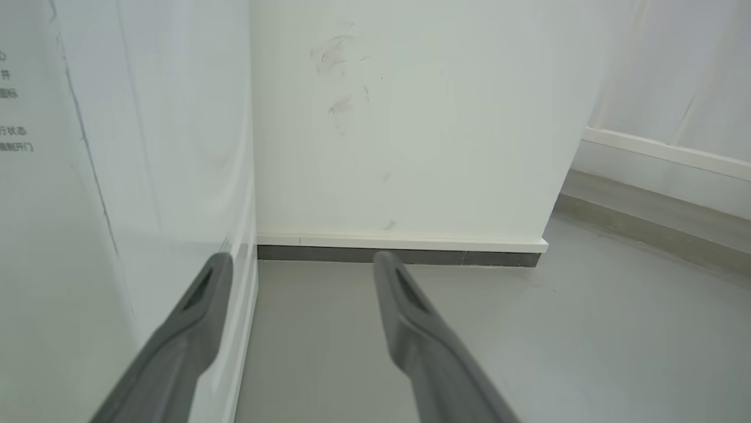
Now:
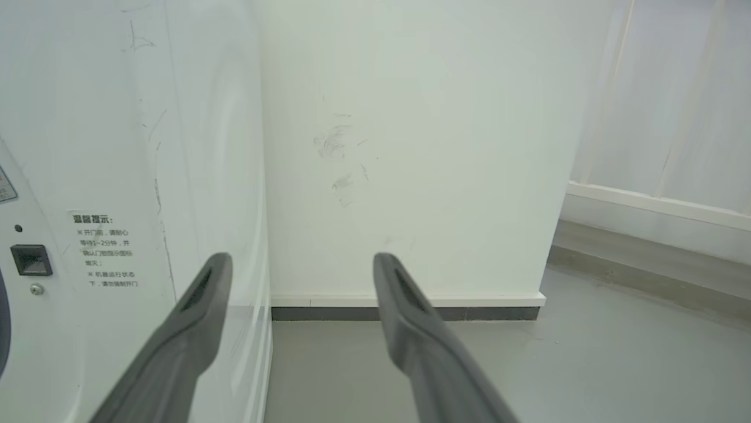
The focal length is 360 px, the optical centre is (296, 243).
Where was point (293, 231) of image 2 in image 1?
[283, 162]
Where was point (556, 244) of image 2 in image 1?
[563, 192]
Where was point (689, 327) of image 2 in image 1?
[691, 281]
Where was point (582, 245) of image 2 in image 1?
[588, 193]
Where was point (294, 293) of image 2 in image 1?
[283, 231]
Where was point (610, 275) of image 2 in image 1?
[613, 226]
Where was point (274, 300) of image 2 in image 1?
[260, 238]
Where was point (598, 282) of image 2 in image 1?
[601, 232]
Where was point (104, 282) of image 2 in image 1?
out of view
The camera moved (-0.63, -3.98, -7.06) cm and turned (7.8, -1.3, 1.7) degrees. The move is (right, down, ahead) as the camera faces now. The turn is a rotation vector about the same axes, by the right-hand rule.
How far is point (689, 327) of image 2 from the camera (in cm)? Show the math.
In image 1: (691, 281)
Lens distortion: too large to triangulate
Estimated depth ~ 89.8 cm
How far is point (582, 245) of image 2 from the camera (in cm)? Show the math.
In image 1: (588, 193)
Lens distortion: too large to triangulate
Estimated depth ~ 124.5 cm
